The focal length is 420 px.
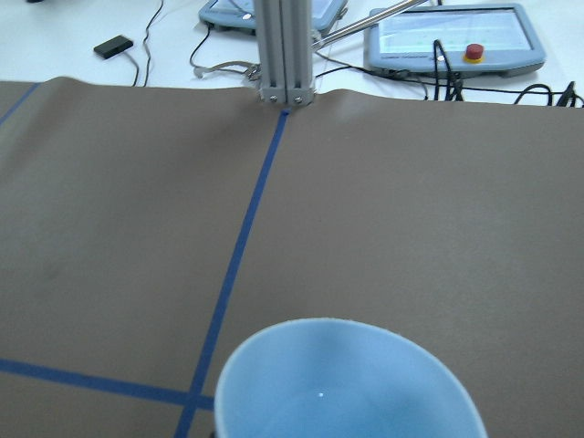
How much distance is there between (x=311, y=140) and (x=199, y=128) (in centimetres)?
15.6

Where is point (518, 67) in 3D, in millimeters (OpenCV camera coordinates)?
(403, -266, 747)

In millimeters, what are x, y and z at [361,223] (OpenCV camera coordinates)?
(72, 6, 436)

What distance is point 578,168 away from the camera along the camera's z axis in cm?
46.2

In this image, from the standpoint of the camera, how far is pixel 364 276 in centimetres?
39.3

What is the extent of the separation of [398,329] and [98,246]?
314 millimetres

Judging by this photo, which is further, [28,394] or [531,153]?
[531,153]

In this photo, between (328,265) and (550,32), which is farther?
(550,32)

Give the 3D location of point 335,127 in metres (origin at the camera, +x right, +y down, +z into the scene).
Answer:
(0.056, -0.116, 0.544)

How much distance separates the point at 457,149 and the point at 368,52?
1.357 ft

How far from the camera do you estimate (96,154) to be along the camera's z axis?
55.1 centimetres

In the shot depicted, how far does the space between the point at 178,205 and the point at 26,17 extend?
3.166 feet

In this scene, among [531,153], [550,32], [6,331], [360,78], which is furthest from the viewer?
[550,32]

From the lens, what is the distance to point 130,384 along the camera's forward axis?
34.1 cm

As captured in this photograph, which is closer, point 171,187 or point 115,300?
point 115,300

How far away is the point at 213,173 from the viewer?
0.503 meters

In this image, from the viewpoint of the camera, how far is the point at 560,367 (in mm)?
322

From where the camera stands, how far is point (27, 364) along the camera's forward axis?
361 mm

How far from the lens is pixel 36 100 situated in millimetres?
652

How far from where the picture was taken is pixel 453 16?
86.5 centimetres

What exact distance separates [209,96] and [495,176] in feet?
1.312

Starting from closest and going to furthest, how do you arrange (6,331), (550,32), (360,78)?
(6,331) → (360,78) → (550,32)

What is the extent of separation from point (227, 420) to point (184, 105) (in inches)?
20.51
